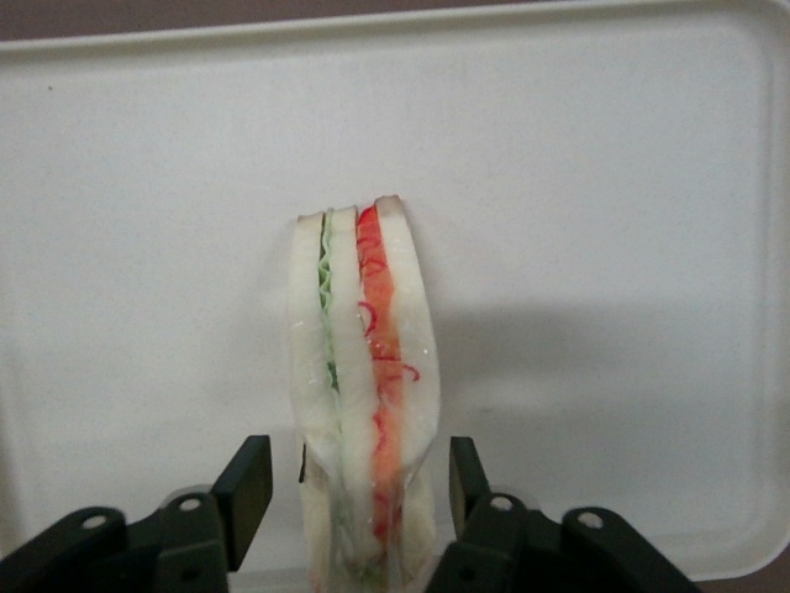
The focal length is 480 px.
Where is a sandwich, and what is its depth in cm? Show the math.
Position in the image: (364, 371)
Opposite edges: (292, 404), (440, 389)
Apparent span = √((440 - 292)² + (404 - 389)²) = 149 px
Real span ≈ 4.8 cm
Distance = focal length × real span / apparent span = 480 × 4.8 / 149 = 15.5 cm
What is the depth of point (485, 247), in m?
0.217
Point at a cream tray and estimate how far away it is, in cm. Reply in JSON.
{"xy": [617, 185], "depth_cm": 21.5}
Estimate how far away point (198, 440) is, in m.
0.225
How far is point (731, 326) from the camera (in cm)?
22.5
